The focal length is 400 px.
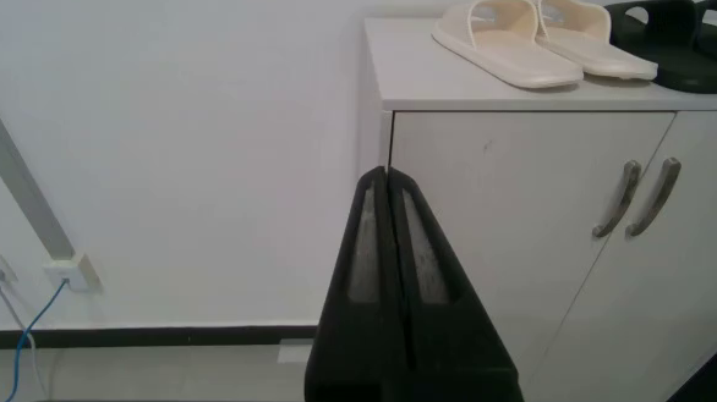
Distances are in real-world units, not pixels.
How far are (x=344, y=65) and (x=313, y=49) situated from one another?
0.134ft

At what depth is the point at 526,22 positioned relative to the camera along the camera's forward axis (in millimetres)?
354

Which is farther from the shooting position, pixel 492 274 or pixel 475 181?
pixel 492 274

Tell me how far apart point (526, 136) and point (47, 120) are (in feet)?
1.85

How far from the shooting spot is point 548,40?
1.128 ft

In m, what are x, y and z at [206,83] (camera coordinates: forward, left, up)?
(0.489, 0.189, 0.146)

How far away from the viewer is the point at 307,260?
2.207 ft

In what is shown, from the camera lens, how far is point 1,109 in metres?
0.49

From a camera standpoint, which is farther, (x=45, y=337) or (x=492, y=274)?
(x=45, y=337)

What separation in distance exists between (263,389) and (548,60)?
0.71m

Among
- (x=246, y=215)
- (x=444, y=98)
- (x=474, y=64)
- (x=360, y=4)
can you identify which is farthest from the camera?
(x=246, y=215)

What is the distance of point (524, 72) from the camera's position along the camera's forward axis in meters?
0.29

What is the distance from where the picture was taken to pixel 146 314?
728 mm

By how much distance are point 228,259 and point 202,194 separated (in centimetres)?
13.3

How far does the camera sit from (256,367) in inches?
30.21

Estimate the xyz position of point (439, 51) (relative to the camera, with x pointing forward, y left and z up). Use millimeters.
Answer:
(358, -72, 134)

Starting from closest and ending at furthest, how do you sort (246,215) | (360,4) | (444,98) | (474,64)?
(444,98), (474,64), (360,4), (246,215)

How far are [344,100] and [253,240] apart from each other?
274 millimetres

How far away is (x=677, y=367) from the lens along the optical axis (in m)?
0.53

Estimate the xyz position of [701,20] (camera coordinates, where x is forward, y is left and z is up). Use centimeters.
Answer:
(35.0, -30.1, 15.9)

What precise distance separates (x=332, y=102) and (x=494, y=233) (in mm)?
270

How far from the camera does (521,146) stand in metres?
0.30

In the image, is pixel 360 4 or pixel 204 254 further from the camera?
pixel 204 254
